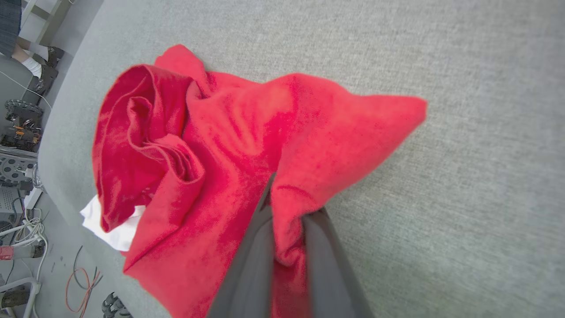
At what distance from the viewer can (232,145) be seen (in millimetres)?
114

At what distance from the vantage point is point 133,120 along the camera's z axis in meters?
0.129

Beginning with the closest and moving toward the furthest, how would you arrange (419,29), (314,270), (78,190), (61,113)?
(314,270) < (419,29) < (78,190) < (61,113)

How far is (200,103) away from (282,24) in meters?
0.094

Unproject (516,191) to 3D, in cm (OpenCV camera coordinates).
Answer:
(9.9, 1.4, 8.6)

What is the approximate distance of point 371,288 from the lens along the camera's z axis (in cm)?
10.5

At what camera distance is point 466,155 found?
3.81 inches

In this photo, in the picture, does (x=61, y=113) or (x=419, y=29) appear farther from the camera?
(x=61, y=113)

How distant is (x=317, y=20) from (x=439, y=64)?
0.275 ft

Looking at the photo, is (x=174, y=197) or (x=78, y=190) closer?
(x=174, y=197)

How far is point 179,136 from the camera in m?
0.140

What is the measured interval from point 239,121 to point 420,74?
0.324 ft

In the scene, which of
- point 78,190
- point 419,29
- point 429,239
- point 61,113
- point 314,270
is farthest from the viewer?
point 61,113

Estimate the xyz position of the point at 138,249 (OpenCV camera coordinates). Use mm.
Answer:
(-81, 52, 122)

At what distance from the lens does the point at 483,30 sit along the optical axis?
0.340 ft

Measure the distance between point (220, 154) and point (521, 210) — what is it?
13.7 cm

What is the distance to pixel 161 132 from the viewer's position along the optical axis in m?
0.135

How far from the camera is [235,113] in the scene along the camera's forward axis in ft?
0.373

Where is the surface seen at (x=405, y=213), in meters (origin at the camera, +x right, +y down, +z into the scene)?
(0.060, 0.027, 0.103)

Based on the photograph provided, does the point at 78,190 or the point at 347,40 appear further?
the point at 78,190

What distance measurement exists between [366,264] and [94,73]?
424mm

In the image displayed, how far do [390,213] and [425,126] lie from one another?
0.047 meters

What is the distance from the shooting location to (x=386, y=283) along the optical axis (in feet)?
0.335
